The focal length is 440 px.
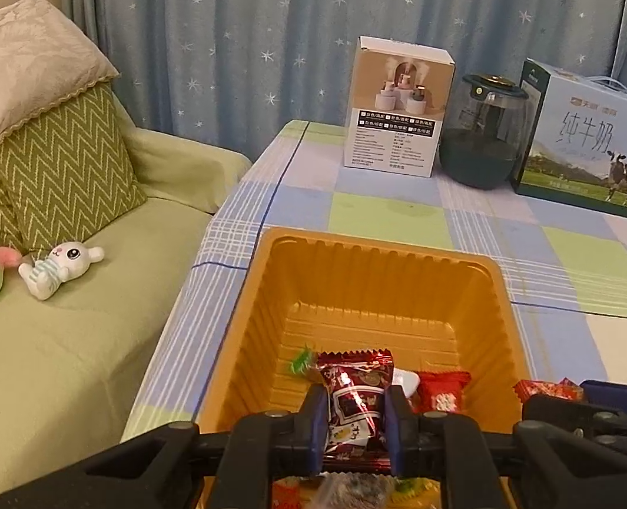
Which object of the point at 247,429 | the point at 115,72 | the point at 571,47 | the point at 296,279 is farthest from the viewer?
the point at 115,72

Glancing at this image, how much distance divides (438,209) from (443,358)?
0.854ft

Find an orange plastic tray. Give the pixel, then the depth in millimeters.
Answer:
(388, 275), 391 millimeters

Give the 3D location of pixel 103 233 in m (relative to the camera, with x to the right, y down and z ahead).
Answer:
(-0.533, -0.059, 1.028)

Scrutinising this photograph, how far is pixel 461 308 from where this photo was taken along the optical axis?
390 millimetres

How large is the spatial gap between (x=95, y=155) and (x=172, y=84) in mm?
320

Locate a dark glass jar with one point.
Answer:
(485, 133)

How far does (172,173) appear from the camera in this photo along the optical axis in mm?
1150

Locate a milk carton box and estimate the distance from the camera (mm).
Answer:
(600,142), 564 mm

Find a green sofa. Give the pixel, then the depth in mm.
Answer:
[17,339], 738 mm

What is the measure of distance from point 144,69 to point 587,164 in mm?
1209

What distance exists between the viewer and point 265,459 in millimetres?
77

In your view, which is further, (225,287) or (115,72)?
(115,72)

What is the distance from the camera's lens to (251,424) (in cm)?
9.3

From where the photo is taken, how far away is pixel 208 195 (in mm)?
1138

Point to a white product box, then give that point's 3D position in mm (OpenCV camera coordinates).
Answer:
(400, 107), at (118, -210, 591)

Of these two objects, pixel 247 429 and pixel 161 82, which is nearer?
pixel 247 429

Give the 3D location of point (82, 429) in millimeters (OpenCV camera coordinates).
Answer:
(-443, 315, 698)

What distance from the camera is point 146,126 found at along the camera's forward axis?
131.0cm

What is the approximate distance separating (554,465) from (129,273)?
977mm

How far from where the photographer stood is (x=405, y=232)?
520 millimetres

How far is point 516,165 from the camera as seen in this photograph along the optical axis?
631mm

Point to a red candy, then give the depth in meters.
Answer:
[444,392], 0.302 meters
